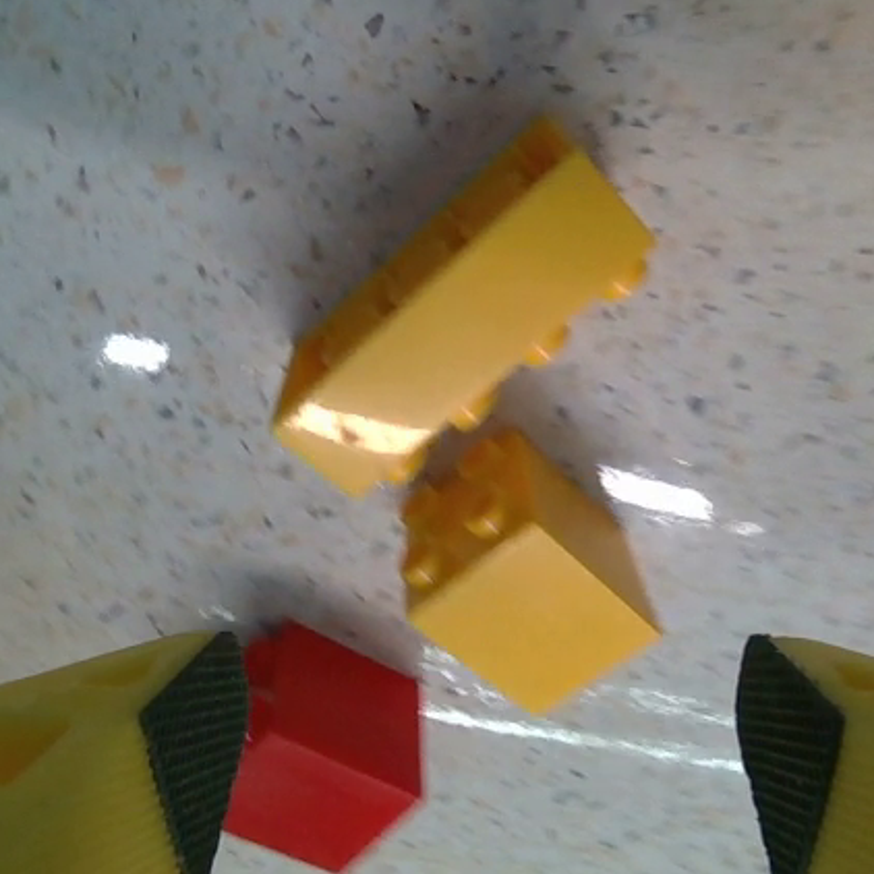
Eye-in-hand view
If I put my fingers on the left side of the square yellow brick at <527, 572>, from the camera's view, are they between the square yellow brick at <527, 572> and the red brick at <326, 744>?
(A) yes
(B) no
(A)
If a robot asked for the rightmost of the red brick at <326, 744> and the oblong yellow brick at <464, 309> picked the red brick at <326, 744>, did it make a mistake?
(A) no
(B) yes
(B)
